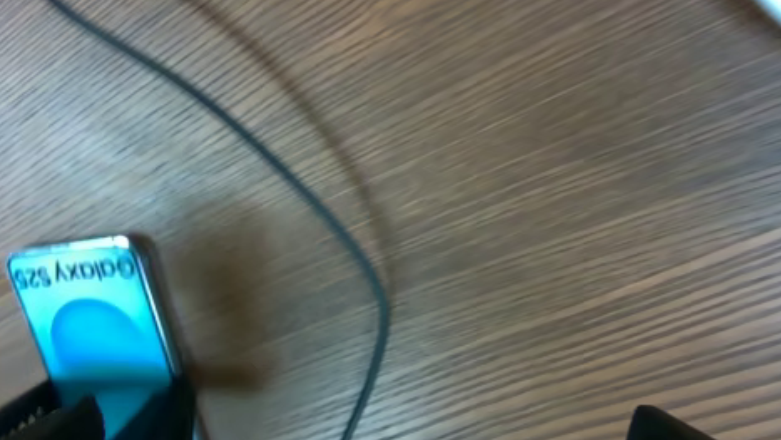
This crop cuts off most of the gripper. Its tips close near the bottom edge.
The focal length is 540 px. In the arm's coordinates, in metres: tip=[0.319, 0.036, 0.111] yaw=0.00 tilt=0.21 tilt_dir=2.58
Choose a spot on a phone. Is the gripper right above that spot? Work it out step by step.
Phone: pixel (86, 288)
Where the gripper would land: (422, 224)
Error right in the image ≈ -0.148 m
Error up in the image ≈ -0.038 m
Image right, in the arm's axes = (cos(yaw), sin(yaw)) = (cos(0.00), sin(0.00)) = (1.000, 0.000)
Image up, in the arm's axes = (-sin(yaw), cos(yaw)) = (0.000, 1.000)
Move = error right × image right + error up × image up = -0.148 × (1.000, 0.000) + (-0.038) × (0.000, 1.000) = (-0.148, -0.038) m
Goal = tip + move = (0.319, 0.036) + (-0.148, -0.038) = (0.171, -0.002) m
Length of the move = √((-0.148)² + (-0.038)²) = 0.153 m
Lined up (within 0.02 m)? 0.153 ≥ 0.02, so no
